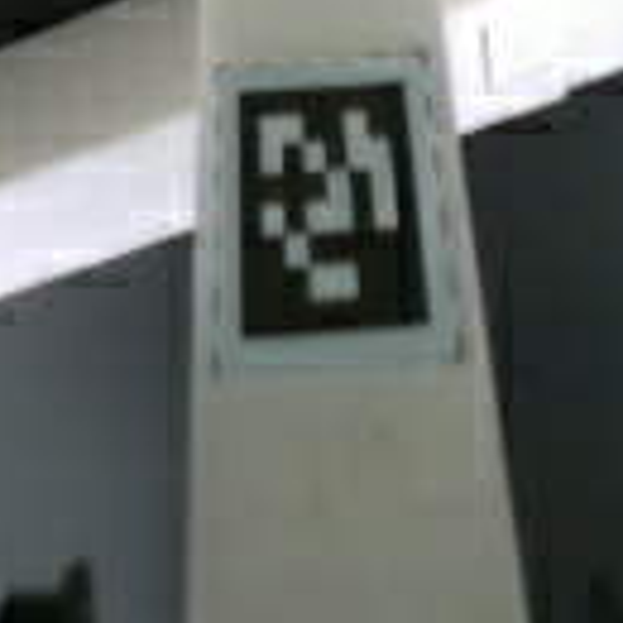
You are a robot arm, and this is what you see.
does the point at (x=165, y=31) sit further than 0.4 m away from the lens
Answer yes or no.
no
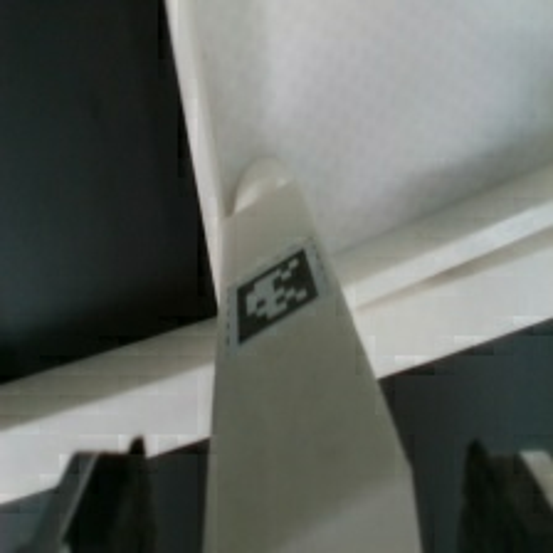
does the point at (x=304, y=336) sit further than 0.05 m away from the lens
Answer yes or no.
yes
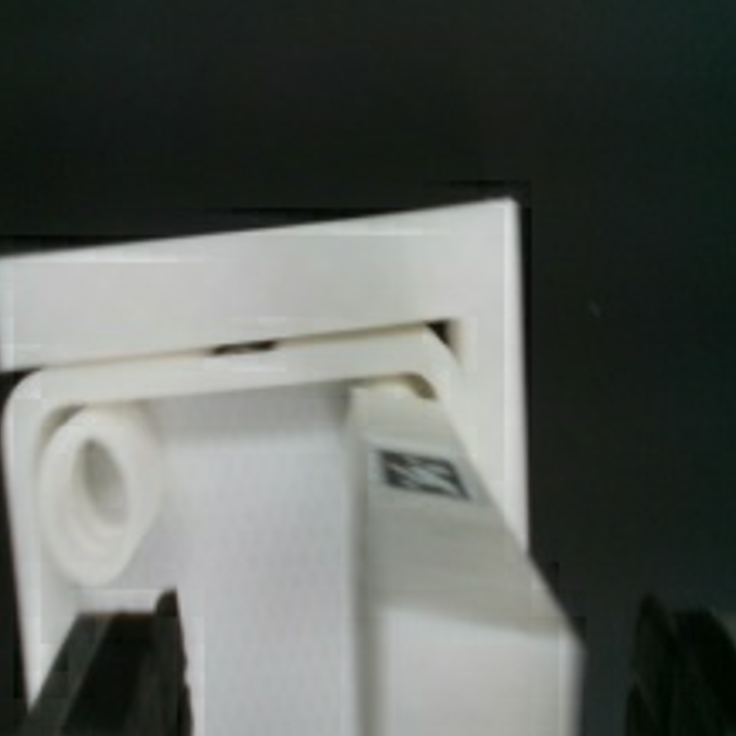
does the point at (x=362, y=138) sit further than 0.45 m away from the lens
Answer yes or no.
no
